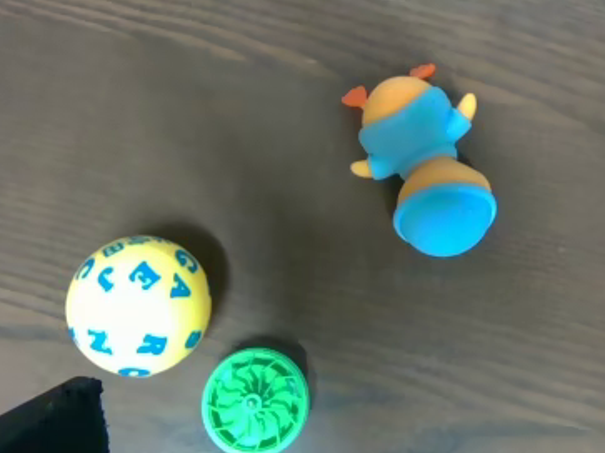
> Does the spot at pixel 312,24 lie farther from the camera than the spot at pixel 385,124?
yes
